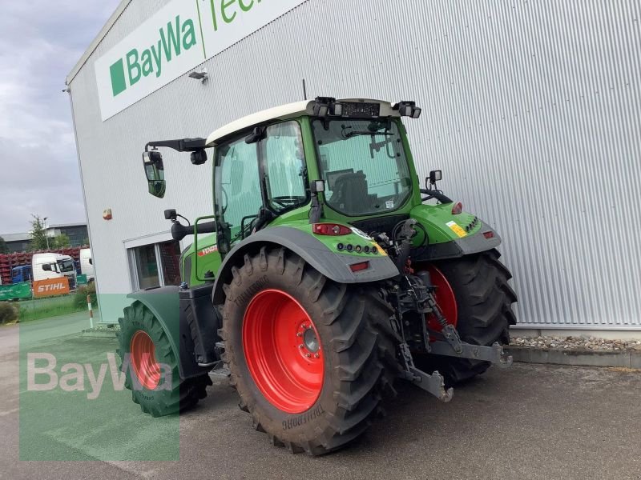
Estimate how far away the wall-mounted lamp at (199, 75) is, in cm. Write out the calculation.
Opposite edges: (188, 76), (208, 76)
True size ≈ 36.7 cm
Size in pixels = 208 - 188 = 20 px
Focal length ≈ 550 px
Depth = focal length · true size / size in pixels = 550 · 36.7 / 20 = 1009.2 cm
